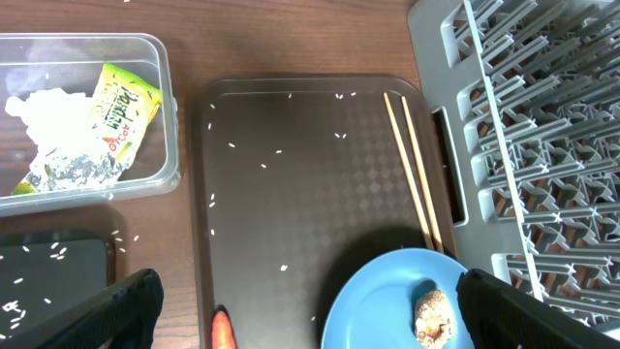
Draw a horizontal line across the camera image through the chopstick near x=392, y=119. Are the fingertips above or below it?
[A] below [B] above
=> A
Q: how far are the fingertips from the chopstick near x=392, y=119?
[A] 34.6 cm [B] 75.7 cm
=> A
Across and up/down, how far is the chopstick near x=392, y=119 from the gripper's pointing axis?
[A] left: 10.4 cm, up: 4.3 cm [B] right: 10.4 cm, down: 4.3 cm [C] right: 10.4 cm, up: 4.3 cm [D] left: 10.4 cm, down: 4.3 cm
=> B
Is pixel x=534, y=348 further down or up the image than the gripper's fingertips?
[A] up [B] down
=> B
